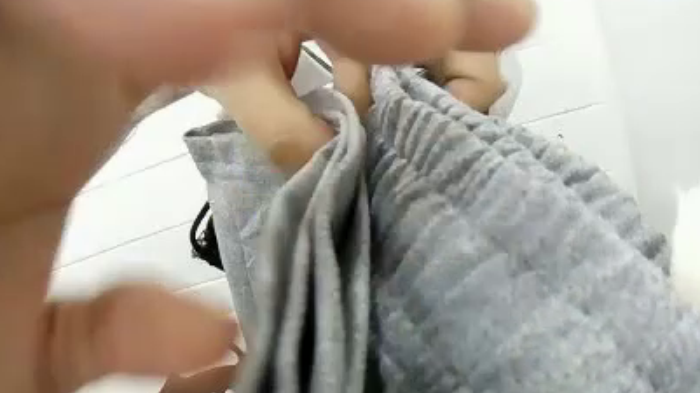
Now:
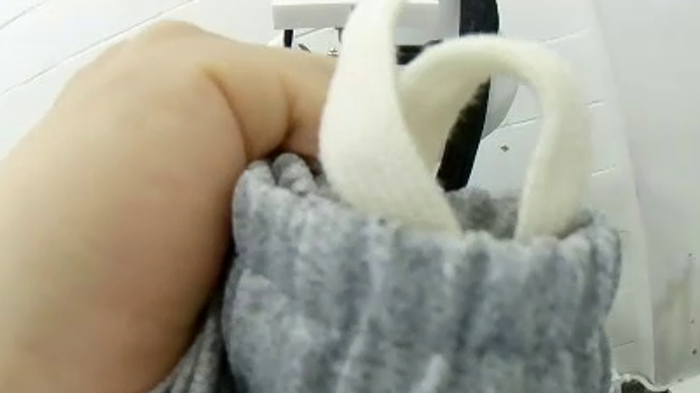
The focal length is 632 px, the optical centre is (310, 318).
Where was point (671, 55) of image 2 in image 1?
[672, 57]
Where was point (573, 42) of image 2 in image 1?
[575, 45]
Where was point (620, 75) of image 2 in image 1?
[622, 78]
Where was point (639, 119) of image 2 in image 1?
[641, 122]
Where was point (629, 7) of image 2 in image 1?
[631, 10]
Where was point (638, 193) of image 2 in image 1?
[639, 195]
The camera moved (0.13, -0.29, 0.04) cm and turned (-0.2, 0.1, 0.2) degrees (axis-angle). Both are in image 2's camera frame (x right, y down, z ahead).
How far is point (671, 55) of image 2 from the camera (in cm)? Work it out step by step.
In image 1: (672, 57)
Lens distortion: too large to triangulate
Estimated depth ≈ 141.0 cm
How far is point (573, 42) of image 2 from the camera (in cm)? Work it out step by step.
In image 1: (575, 45)
Lens distortion: too large to triangulate
Estimated depth ≈ 145.8 cm
